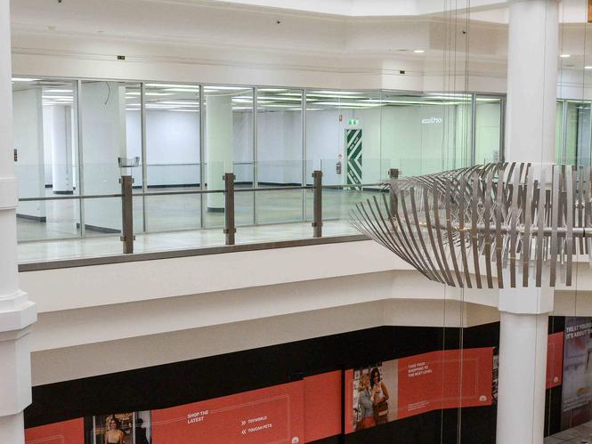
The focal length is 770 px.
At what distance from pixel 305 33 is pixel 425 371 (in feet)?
20.0

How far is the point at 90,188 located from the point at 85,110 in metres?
1.34

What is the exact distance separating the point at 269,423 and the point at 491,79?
6.11m

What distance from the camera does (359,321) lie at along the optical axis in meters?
11.7

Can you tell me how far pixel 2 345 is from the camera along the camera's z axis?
618cm

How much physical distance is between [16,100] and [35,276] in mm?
4171

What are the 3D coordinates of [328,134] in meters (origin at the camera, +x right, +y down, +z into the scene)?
(0.57, -1.54, 13.59)

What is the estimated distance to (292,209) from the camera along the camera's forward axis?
33.8ft

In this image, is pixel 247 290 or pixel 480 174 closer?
pixel 480 174

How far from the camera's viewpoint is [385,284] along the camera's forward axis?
36.3 feet

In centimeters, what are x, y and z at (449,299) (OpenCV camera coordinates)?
(208, 105, 1042)

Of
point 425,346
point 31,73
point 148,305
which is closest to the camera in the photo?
point 148,305

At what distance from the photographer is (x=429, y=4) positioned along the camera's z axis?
1084cm

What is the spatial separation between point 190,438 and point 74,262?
3.98 metres

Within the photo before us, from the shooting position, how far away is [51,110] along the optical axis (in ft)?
37.6

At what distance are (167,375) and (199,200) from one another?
266cm

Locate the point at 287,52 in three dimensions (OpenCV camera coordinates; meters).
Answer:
(-0.13, -2.84, 12.91)

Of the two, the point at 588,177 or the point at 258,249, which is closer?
the point at 588,177

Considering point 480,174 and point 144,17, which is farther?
point 144,17

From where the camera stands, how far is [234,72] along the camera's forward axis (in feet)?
41.6

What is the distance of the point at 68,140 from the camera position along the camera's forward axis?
38.3 feet

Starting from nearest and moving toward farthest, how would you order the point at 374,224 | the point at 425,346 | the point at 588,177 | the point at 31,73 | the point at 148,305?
the point at 588,177 → the point at 374,224 → the point at 148,305 → the point at 31,73 → the point at 425,346

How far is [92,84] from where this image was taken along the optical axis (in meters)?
11.6
